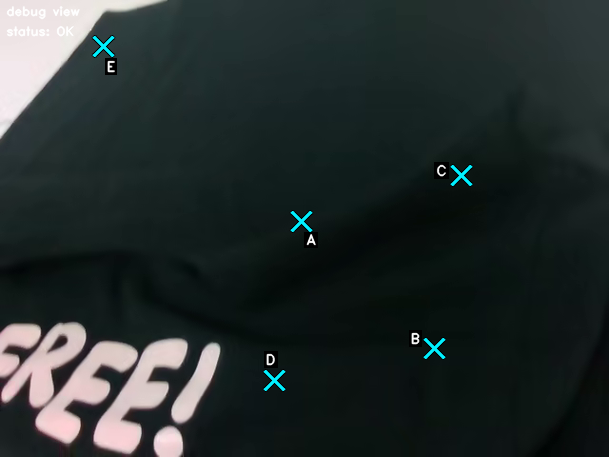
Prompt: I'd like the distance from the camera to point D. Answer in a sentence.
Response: Looking through the camera, point D is about 263 millimetres away.

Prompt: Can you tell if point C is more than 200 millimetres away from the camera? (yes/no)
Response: Yes.

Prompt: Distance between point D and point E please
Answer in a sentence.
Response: Taking depth into account, point D and point E are 466 millimetres apart.

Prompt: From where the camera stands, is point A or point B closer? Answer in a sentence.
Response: Between point A and point B, the one that comes first in depth is point B.

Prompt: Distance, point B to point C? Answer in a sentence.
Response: The distance separating point B and point C is roughly 98 millimetres.

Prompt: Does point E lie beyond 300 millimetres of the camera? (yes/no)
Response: Yes.

